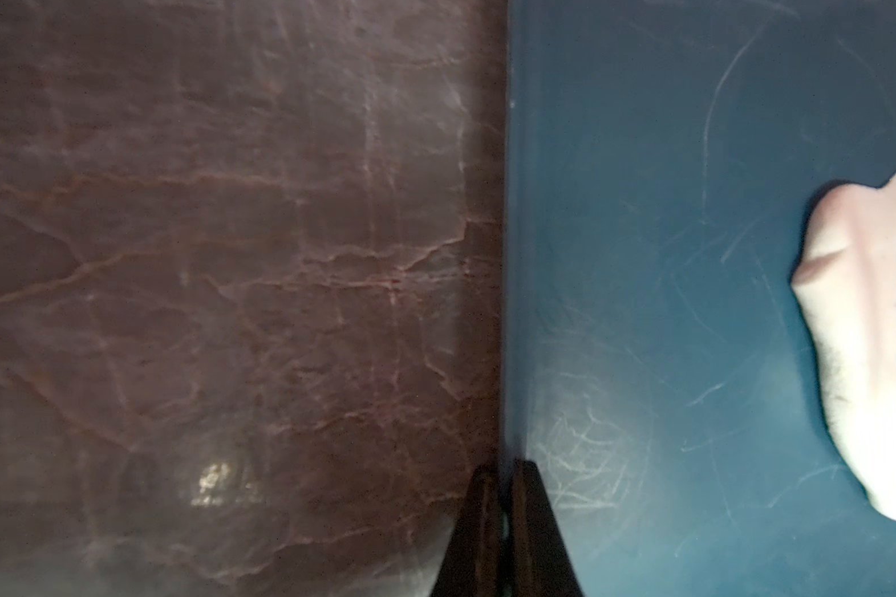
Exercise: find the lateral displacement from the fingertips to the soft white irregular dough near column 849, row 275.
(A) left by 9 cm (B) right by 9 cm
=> B
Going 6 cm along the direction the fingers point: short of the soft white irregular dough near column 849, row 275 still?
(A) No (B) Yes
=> A
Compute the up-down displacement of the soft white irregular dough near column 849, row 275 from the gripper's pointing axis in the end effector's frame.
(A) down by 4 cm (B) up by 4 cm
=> B
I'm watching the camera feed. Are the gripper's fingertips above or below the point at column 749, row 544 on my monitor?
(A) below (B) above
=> B
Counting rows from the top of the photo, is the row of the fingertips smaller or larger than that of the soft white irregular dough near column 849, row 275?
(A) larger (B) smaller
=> A
